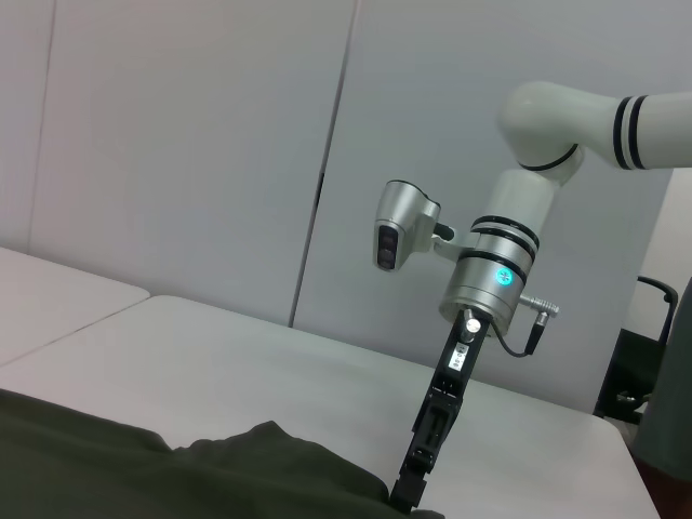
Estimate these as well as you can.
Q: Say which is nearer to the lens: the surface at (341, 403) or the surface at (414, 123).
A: surface at (341, 403)
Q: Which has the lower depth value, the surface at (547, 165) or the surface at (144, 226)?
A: surface at (547, 165)
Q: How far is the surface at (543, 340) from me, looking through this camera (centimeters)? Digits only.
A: 78.6
